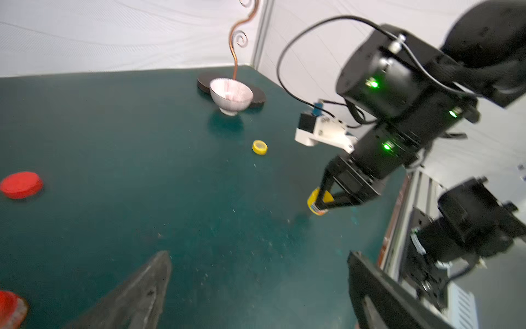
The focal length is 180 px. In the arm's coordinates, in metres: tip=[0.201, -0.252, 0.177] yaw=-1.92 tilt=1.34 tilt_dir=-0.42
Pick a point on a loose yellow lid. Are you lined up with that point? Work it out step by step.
Loose yellow lid: at (259, 147)
Going straight down, the gripper lands at: (218, 328)
Offset right in the image: about 0.042 m
Offset up in the image: about 0.294 m
Image right, in the arm's axes = (cos(yaw), sin(yaw)) = (cos(-1.92), sin(-1.92)) = (-0.342, -0.940)
Image up, in the arm's axes = (-sin(yaw), cos(yaw)) = (0.940, -0.342)
Move = offset right * image right + offset up * image up = 0.042 * (-0.342, -0.940) + 0.294 * (0.940, -0.342) = (0.262, -0.140) m
New position = tip + move = (0.201, -0.252) + (0.262, -0.140) = (0.463, -0.392) m
Distance to move = sqrt(0.262^2 + (-0.140)^2) = 0.297 m
Lined up (within 0.02 m)? 0.297 >= 0.02, so no
